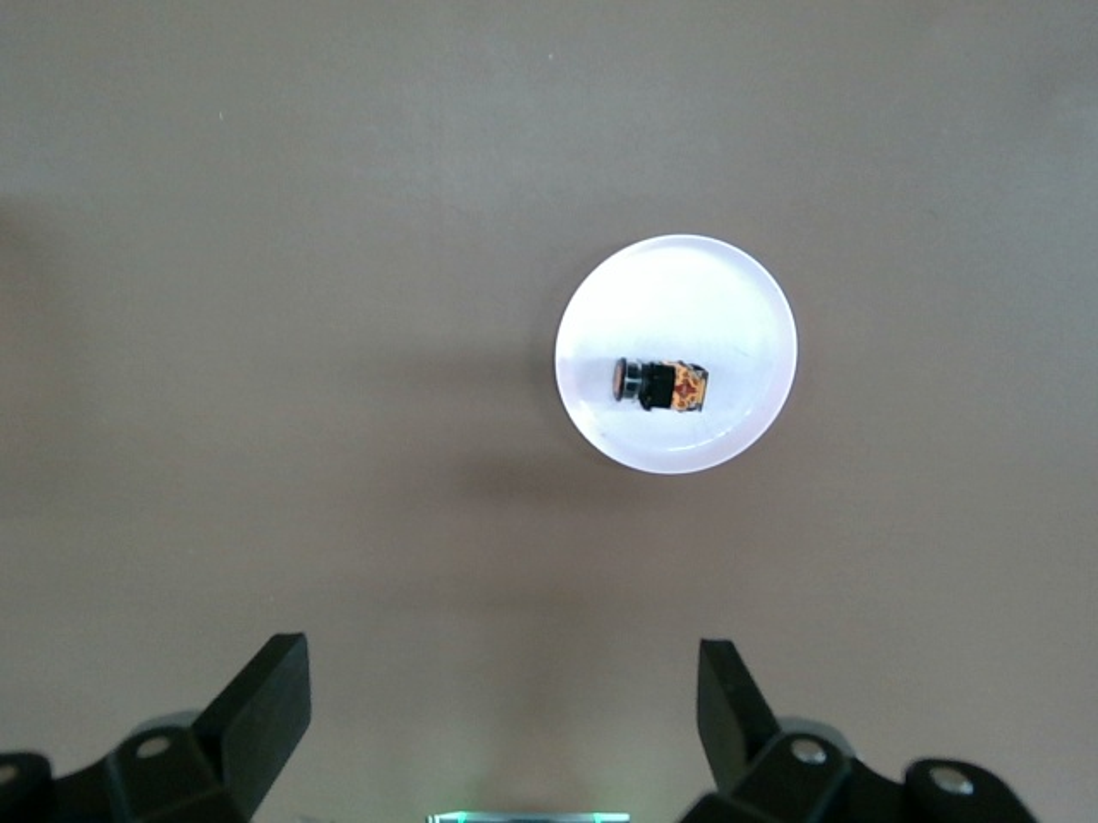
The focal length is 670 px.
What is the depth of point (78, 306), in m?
0.50
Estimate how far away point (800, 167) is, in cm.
48.7
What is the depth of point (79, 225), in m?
0.49
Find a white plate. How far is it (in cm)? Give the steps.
Location: (688, 299)
Endpoints: (556, 354), (795, 354)
Apparent size = 795 - 556 = 239 px
Physical size ≈ 18.2 cm
Depth = focal length * physical size / apparent size = 670 * 18.2 / 239 = 51.0 cm
